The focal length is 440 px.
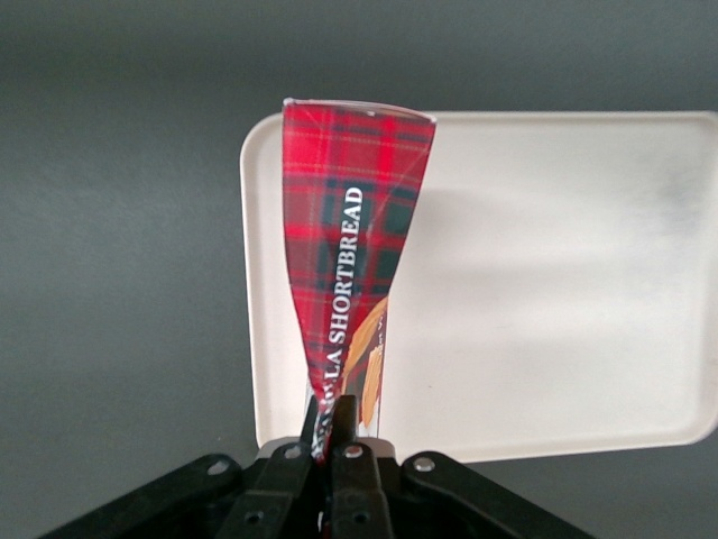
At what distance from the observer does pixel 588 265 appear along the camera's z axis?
0.333 metres

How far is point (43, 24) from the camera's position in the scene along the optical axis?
0.283 metres

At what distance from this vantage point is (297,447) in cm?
11.9

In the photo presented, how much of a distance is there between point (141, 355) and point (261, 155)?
0.168m

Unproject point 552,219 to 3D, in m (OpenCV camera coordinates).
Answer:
(0.143, -0.042, 0.326)

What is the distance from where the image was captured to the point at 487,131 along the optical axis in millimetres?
314

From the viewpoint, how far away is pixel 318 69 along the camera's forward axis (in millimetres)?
300

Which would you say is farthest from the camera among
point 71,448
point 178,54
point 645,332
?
point 645,332

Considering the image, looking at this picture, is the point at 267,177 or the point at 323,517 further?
the point at 267,177

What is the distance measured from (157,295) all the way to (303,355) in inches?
4.45

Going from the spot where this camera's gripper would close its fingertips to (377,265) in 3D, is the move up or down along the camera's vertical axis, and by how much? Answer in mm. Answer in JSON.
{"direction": "up", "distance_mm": 55}

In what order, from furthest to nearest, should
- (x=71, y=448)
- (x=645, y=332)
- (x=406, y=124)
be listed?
(x=645, y=332) > (x=71, y=448) > (x=406, y=124)

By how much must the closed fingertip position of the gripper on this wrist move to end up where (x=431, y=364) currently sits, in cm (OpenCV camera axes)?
(6.5, 1.6, 16.9)

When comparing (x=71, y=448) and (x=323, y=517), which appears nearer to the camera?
(x=323, y=517)

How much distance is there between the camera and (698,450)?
1.190ft

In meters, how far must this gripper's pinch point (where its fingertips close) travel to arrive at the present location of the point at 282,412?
0.177

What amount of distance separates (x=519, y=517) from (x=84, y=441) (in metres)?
0.339

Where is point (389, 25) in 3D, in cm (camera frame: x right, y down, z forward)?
(1.9, -17.3, 30.0)

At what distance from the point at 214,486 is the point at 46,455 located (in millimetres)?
305

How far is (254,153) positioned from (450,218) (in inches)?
5.80

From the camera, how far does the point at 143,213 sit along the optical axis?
303 millimetres

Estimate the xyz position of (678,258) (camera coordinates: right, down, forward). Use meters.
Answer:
(0.248, -0.013, 0.339)

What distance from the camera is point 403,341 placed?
328mm

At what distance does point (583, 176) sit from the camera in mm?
324

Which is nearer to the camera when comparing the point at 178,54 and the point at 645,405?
the point at 178,54

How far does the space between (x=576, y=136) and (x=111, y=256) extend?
0.346 m

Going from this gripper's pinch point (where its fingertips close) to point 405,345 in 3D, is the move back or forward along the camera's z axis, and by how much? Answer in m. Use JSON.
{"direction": "forward", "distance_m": 0.165}
